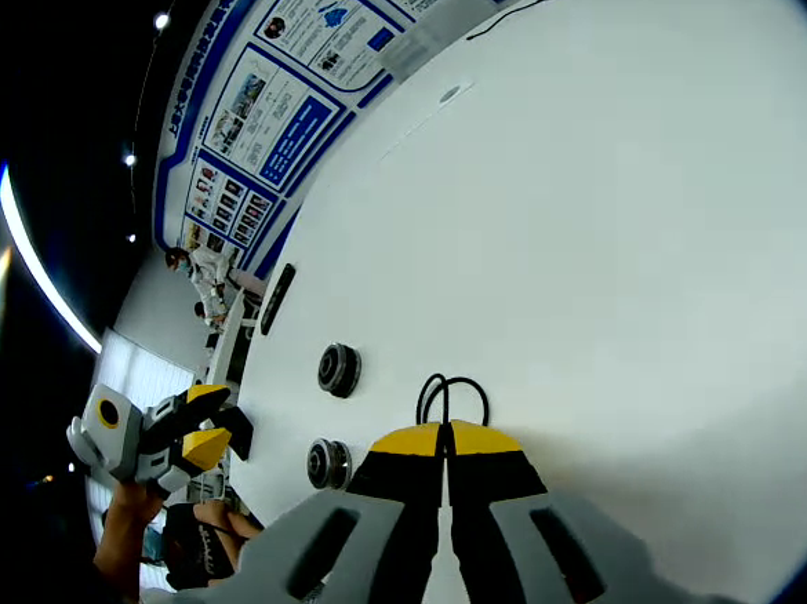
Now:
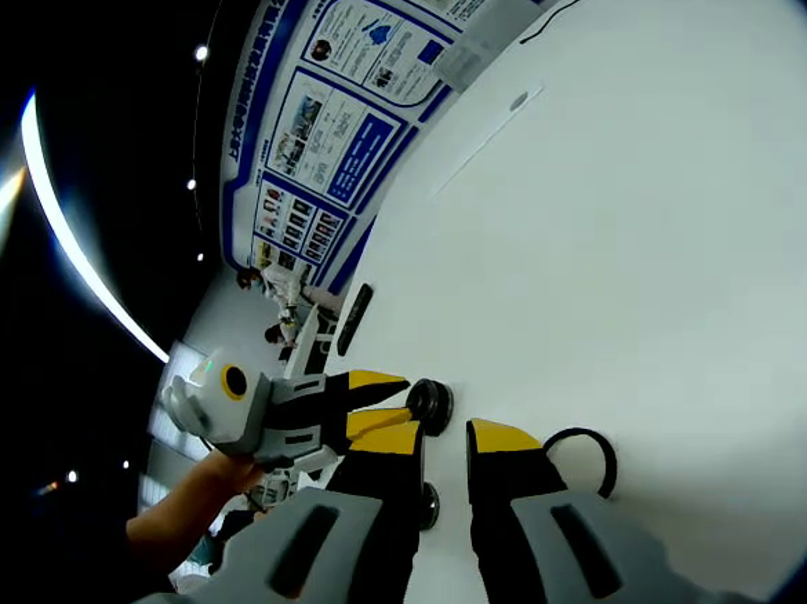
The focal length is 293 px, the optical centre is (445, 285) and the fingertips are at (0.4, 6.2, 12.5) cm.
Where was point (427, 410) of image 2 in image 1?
[335, 373]
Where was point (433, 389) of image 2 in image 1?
[342, 352]
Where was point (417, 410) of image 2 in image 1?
[326, 375]
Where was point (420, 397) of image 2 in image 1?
[330, 362]
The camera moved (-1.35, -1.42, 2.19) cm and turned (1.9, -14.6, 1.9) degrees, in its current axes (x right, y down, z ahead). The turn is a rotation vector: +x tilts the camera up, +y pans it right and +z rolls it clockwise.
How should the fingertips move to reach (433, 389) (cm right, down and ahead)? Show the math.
Same point in image 1: (342, 352)
Lens distortion: small
With the camera's turn undone = (342, 352) rotated by (-1.9, 14.6, -1.9) degrees = (422, 361)
Parallax in y = 361 - 389 = -28 px
Pixels from centre = 361 - 285 = 76 px
Depth = (focal length * move down - pixels from centre * move ahead) / parallax = (293 * (-1.42) - 76 * 2.19) / (-28) = (-416.06 - 166.44) / (-28) = -582.5 / (-28) = 20.8 cm
Right of the camera ≈ -0.9 cm
Down from the camera ≈ 7.8 cm
From the fingertips = (right, down, depth) - fingertips = (-0.9, 7.8, 20.8) - (0.4, 6.2, 12.5) = (-1.3, 1.6, 8.3) cm
Is that point where the fingertips would close? no
